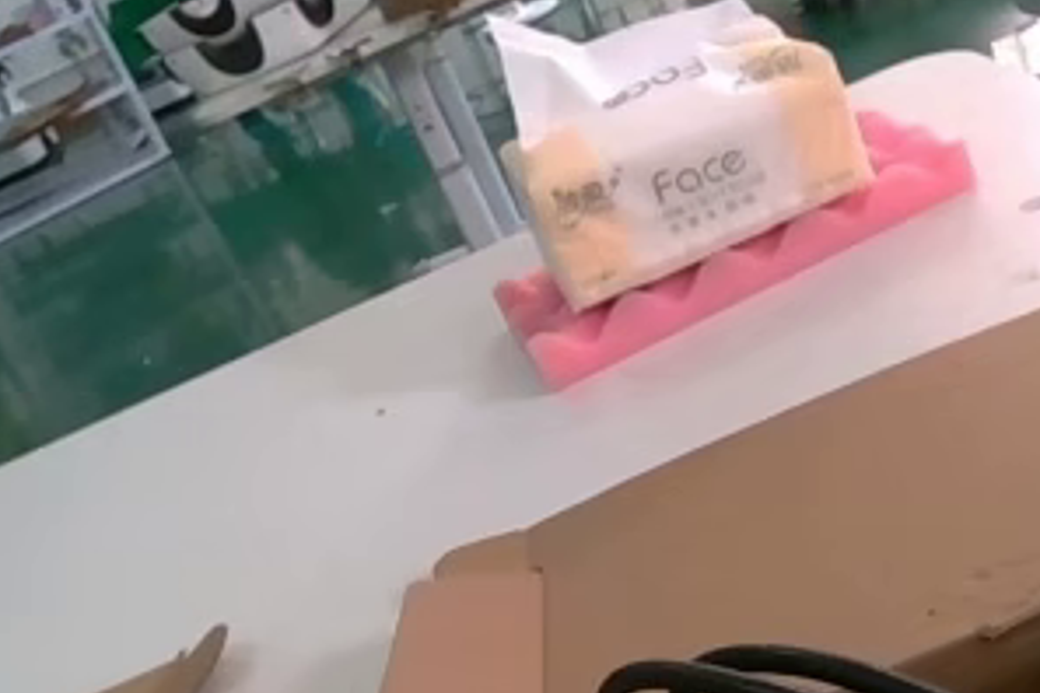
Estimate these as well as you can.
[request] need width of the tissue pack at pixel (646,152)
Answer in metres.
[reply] 0.153m
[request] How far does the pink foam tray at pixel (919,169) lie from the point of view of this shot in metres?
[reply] 0.652m
